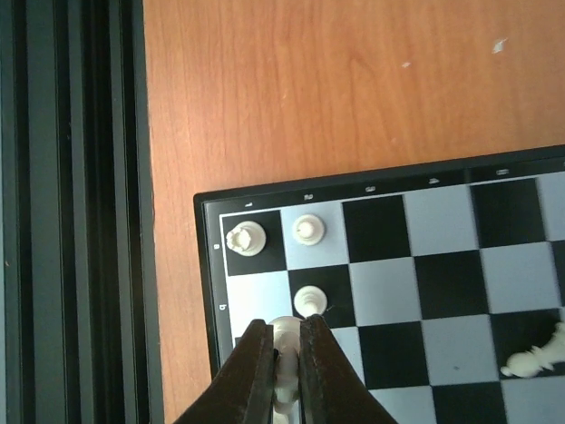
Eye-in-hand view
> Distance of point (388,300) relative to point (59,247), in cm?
approx. 19.6 centimeters
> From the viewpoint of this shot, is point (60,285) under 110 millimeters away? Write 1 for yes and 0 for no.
0
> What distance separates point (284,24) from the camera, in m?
approx. 0.207 meters
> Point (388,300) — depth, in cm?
approx. 17.7 centimeters
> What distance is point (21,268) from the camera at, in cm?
approx. 22.0 centimeters
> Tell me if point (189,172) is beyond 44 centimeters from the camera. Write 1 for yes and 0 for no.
0
